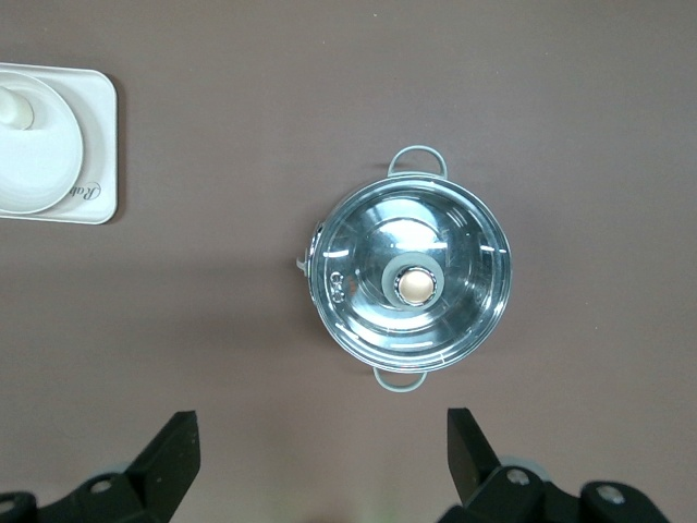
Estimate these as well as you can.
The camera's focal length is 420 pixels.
- depth of the spot at column 54, row 162 (cm): 62.0
- depth of the spot at column 612, row 105 (cm): 59.8
- depth of the spot at column 679, row 316 (cm): 64.1
